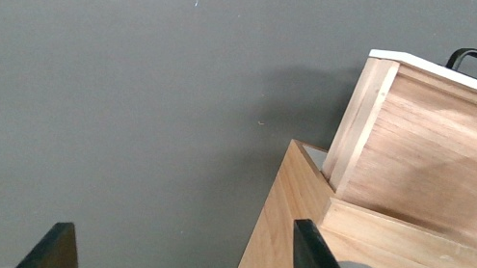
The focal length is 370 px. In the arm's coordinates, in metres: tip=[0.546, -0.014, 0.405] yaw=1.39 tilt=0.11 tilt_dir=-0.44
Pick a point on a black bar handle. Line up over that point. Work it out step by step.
Black bar handle: at (459, 56)
Where the gripper would land: (211, 91)
Error right in the image ~ 0.274 m
Error up in the image ~ 0.059 m
Image right, in the arm's axes = (cos(yaw), sin(yaw)) = (cos(1.39), sin(1.39)) = (0.180, 0.984)
Image up, in the arm's axes = (-sin(yaw), cos(yaw)) = (-0.984, 0.180)
Move = error right * image right + error up * image up = 0.274 * (0.180, 0.984) + 0.059 * (-0.984, 0.180) = (-0.009, 0.280) m
New position = tip + move = (0.546, -0.014) + (-0.009, 0.280) = (0.537, 0.266) m
Distance to move = sqrt((-0.009)**2 + 0.280**2) = 0.280 m
Lined up to begin with (within 0.02 m)? 0.280 >= 0.02, so no
